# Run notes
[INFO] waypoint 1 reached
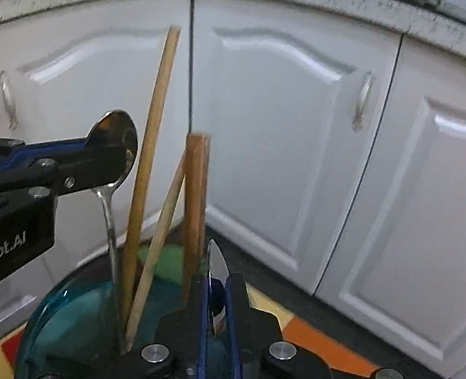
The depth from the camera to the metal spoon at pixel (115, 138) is 15.4 centimeters.
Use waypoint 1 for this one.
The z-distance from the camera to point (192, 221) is 15.4 centimeters.
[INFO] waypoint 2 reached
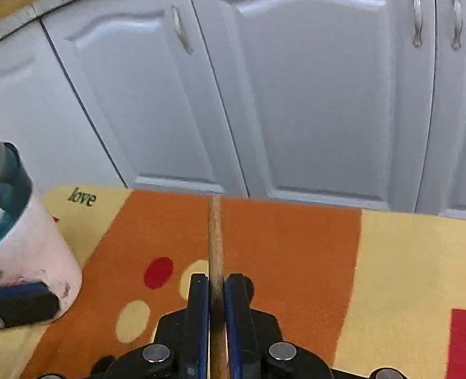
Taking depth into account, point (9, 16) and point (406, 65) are 87.9 centimeters apart.
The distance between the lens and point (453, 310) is 20.9 centimeters.
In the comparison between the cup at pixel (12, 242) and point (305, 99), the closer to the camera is the cup at pixel (12, 242).
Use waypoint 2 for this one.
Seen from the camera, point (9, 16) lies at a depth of 62.4 centimeters.
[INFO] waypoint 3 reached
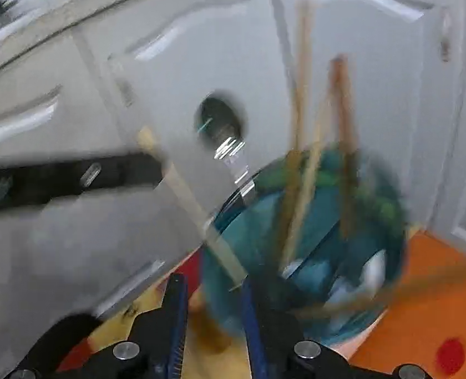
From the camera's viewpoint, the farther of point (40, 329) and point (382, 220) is point (40, 329).
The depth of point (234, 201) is 22.4 centimeters.
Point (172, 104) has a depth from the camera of 67.8 centimeters.
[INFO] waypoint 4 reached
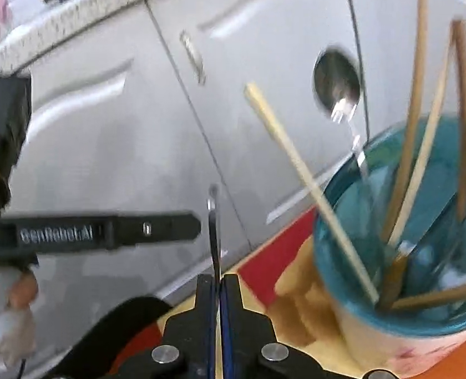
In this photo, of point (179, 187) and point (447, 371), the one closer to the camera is point (447, 371).
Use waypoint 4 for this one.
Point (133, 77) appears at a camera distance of 51.8 centimeters.
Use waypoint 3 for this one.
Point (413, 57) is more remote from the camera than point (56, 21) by 13.5 centimeters.
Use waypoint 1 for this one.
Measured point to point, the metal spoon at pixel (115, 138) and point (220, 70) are 62.1 centimeters apart.
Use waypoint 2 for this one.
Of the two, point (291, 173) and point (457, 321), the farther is point (291, 173).
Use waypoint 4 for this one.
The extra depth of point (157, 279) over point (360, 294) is 57.8 centimeters.
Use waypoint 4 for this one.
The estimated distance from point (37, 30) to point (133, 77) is 17.9 centimeters.
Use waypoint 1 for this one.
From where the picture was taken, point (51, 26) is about 46.4 centimeters away.
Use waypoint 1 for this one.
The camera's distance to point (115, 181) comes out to 15.4 centimeters.
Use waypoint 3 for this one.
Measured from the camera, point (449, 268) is 27.5 centimeters away.
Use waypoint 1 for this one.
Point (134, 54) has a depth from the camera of 63.6 centimeters.
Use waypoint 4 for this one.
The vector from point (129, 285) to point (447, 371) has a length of 65.6 centimeters.
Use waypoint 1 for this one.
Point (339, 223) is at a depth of 70.7 centimeters.
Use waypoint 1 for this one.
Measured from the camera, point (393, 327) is 71.2 centimeters away.
